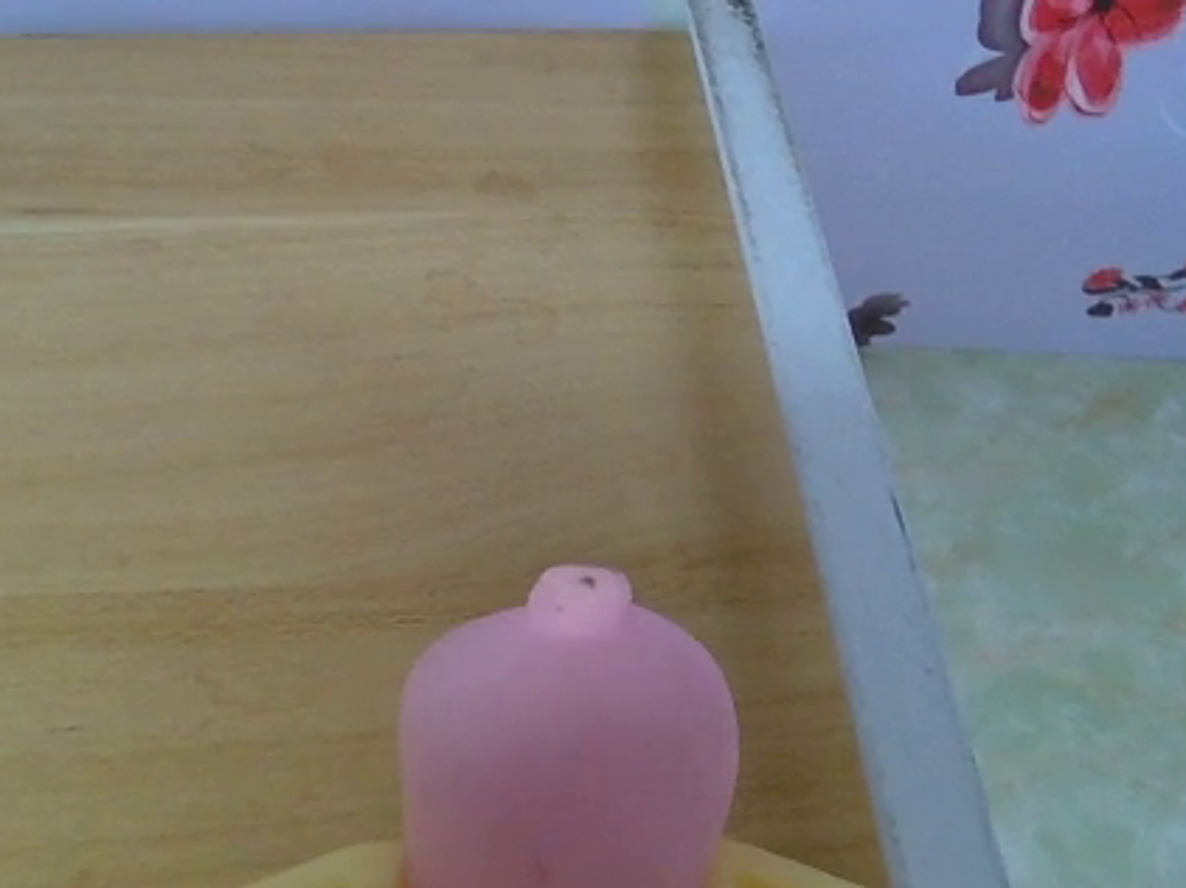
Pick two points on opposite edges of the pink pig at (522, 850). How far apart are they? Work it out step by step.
Actual size ≈ 2.2 cm
Edges: (406, 846), (713, 859)
Size in pixels = sqrt((713 - 406)^2 + (859 - 846)^2) = 307 px
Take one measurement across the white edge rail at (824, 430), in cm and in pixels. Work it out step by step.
Actual size ≈ 1.2 cm
Edges: (788, 440), (875, 417)
Size in pixels = sqrt((875 - 788)^2 + (440 - 417)^2) = 90 px
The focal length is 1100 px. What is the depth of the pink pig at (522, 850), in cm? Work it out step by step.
Distance from the camera = focal length * actual size / size in pixels = 1100 * 2.2 / 307 = 7.9 cm
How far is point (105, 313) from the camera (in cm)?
17.5
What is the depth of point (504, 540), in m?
0.15
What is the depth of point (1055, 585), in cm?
53.5
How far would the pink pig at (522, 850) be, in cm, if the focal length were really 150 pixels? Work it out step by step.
Distance from the camera = focal length * actual size / size in pixels = 150 * 2.2 / 307 = 1.1 cm
